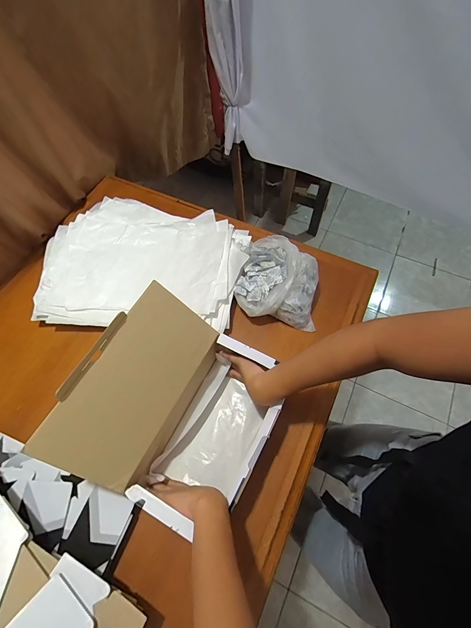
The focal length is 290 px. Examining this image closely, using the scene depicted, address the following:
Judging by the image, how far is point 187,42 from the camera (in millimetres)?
704

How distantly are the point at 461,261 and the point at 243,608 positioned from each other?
1.74 metres

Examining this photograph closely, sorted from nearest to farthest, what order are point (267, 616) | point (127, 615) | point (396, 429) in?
point (127, 615) → point (396, 429) → point (267, 616)

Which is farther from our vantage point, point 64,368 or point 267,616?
point 267,616

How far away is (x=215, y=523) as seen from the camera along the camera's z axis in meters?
0.35

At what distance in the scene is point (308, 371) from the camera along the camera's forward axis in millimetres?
388

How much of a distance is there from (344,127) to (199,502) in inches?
34.72

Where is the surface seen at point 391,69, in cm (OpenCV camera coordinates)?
(30.5, -47.8, 58.0)

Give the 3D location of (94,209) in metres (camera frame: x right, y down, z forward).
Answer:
(-0.351, -0.260, 0.731)

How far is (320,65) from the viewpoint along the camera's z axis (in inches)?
28.32

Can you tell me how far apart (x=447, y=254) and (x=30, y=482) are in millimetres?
1822

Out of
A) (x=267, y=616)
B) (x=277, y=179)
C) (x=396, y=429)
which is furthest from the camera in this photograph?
(x=277, y=179)

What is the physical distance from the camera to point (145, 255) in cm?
67.5

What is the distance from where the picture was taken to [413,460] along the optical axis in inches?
15.93

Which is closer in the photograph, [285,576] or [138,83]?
[138,83]

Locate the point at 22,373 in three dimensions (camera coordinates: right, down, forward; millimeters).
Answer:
(-423, 119, 576)

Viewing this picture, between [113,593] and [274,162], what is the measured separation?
1.01 m

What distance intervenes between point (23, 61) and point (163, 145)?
0.35 meters

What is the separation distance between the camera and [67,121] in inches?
27.39

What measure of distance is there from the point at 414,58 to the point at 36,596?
1.01 metres

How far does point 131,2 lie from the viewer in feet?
1.87

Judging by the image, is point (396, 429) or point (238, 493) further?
point (396, 429)

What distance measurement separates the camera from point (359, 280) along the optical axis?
2.153ft
